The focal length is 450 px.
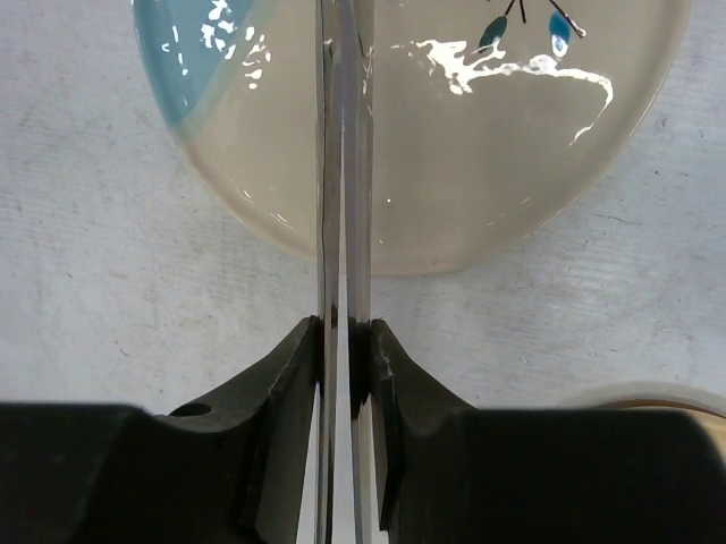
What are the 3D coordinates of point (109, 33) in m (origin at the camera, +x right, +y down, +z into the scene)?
(-0.120, -0.116, 0.208)

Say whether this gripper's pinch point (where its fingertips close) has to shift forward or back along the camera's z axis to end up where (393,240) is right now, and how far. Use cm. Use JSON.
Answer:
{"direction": "forward", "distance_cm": 4.9}

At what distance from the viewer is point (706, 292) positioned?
178 millimetres

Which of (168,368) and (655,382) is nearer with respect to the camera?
(655,382)

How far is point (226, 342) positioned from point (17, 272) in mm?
150

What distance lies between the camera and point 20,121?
23.9cm

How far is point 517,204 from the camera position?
0.178 m

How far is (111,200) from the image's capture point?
0.241 meters

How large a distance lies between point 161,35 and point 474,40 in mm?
135

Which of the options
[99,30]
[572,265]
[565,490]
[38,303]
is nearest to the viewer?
[565,490]

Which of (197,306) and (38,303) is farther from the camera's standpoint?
(38,303)

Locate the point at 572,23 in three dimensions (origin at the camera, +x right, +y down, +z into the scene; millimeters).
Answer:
(73, -89, 153)

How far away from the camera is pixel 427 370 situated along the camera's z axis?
0.736 feet

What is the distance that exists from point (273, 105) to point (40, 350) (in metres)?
0.245

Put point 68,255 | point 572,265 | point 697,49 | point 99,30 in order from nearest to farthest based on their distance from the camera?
point 697,49 → point 572,265 → point 99,30 → point 68,255

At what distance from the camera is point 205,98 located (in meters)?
0.199

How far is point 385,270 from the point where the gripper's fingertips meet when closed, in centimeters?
5.8

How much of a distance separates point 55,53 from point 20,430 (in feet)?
0.847

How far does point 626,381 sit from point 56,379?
0.350 meters

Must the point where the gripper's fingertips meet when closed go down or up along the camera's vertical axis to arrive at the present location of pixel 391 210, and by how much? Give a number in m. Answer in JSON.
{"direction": "up", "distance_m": 0.046}

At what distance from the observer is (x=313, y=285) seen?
22.5 cm

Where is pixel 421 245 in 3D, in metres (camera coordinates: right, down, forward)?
(0.025, -0.015, 0.195)

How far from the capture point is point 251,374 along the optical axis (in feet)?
0.309

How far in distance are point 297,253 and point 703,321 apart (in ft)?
0.584

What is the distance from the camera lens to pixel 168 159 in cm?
22.3

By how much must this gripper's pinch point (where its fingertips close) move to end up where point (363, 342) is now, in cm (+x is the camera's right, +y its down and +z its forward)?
(0.6, 0.3, -1.1)
